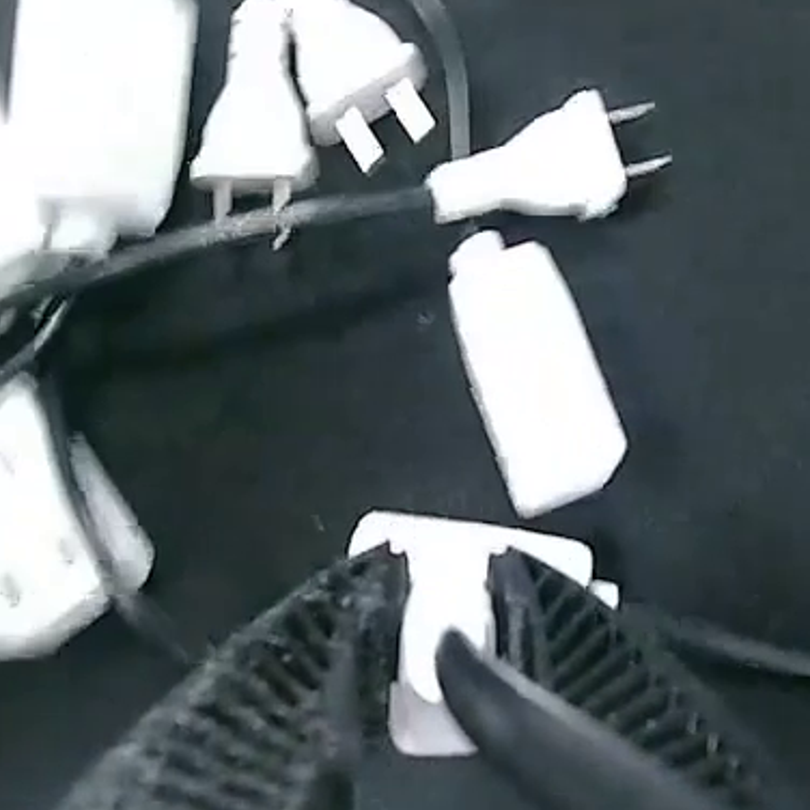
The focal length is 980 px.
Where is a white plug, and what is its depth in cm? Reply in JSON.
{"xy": [356, 74], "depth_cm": 21.1}
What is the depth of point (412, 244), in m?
0.217
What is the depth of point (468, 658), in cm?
11.0
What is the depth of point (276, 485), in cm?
21.1
